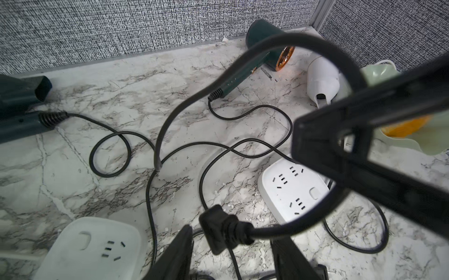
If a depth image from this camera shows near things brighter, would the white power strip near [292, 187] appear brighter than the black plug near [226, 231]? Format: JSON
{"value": "no"}
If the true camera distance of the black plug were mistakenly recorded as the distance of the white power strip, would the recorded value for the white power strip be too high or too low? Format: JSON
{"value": "too low"}
